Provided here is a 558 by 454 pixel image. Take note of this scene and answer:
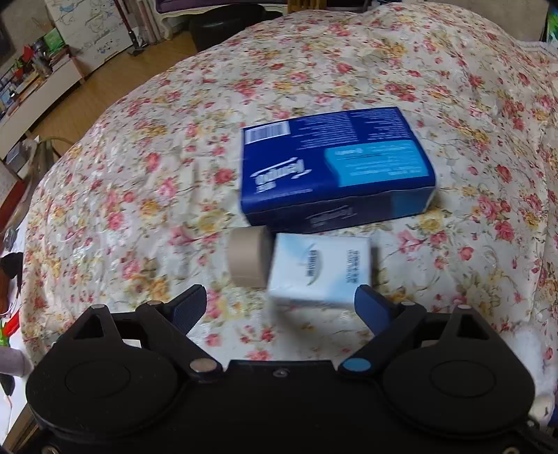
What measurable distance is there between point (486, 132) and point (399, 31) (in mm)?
225

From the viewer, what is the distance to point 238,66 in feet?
1.266

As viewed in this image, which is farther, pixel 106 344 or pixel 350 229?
pixel 350 229

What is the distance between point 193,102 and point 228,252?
0.912ft

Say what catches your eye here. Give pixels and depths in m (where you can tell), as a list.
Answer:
- floral bedspread [348, 63]: 0.331 m
- large dark blue tissue pack [334, 163]: 0.185 m
- dark stool [216, 27]: 0.851 m
- beige roll [246, 260]: 0.181 m
- small white tissue pack [321, 269]: 0.175 m
- white cabinet [38, 94]

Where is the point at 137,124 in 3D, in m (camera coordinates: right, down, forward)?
(-0.215, -0.153, 0.323)

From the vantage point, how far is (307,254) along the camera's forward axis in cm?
17.9

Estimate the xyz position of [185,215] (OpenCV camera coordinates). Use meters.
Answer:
(-0.096, -0.012, 0.248)

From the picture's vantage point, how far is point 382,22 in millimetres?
344

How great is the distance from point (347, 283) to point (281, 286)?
4.5 cm

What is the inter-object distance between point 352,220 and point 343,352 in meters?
0.106

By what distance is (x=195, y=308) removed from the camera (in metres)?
0.118

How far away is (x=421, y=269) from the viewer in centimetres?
19.1

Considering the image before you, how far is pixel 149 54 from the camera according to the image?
149.6 centimetres

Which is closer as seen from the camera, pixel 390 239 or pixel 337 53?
pixel 390 239

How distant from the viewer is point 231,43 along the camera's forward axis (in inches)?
16.91

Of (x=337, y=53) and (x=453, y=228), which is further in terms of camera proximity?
(x=337, y=53)

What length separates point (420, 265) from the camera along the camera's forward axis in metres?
0.193
